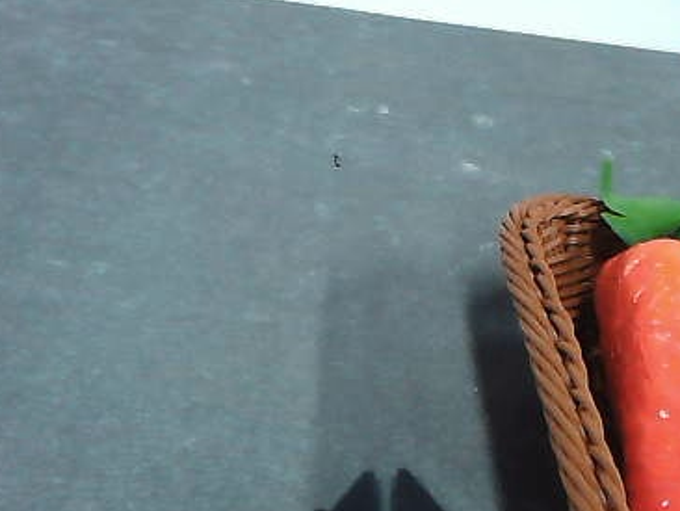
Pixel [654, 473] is 40mm above the table.
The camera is 214mm above the table.
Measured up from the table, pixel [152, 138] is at 0mm.
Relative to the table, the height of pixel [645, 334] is 58mm.
